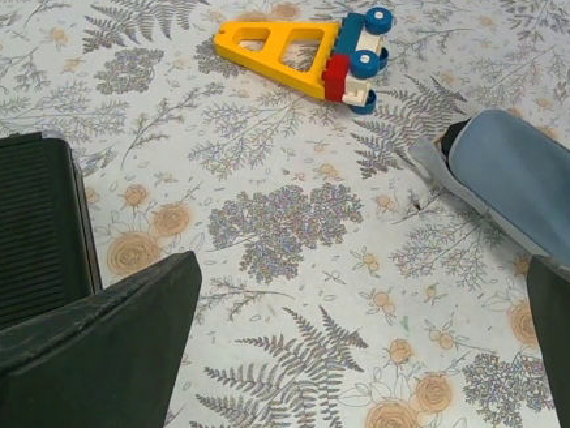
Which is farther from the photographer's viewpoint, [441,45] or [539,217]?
[441,45]

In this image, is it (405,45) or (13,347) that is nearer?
(13,347)

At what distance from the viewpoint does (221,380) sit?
41.3cm

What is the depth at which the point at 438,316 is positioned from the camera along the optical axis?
0.441 m

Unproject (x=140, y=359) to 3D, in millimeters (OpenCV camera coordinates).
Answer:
(-29, 29, 120)

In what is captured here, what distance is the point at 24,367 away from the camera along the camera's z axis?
0.274 feet

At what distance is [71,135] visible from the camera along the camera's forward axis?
1.705ft

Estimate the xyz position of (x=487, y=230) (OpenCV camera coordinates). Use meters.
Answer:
(0.181, 0.015, 0.483)

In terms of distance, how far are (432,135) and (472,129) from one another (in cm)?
9.2

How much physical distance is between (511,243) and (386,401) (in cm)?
18.2

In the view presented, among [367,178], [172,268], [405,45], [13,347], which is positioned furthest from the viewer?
[405,45]

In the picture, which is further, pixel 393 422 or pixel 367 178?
pixel 367 178

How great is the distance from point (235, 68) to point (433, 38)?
0.225m

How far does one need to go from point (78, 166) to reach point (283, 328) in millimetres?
226

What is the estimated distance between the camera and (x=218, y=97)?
0.550 metres

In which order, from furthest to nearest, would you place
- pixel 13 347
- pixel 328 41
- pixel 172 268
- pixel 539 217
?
pixel 328 41 > pixel 539 217 > pixel 172 268 > pixel 13 347

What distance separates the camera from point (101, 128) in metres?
0.525

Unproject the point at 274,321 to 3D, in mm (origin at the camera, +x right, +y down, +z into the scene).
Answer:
(-6, 82, 436)

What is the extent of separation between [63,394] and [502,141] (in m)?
0.416

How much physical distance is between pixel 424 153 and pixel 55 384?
470 mm

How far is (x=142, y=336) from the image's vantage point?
120 mm

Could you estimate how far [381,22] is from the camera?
0.529 m

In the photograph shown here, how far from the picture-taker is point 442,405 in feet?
1.329
